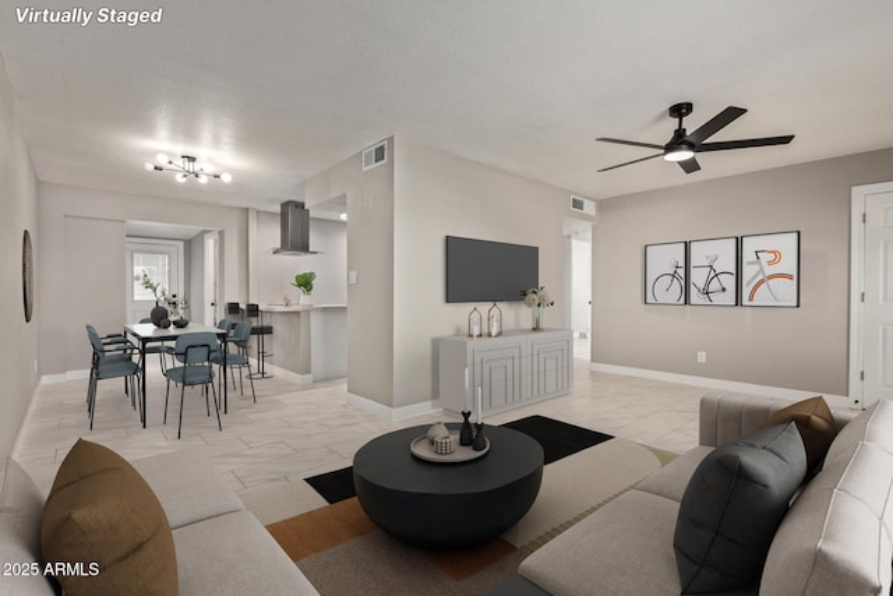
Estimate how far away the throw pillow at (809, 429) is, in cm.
164.6
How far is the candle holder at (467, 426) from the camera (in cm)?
230.9
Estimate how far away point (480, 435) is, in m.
2.244
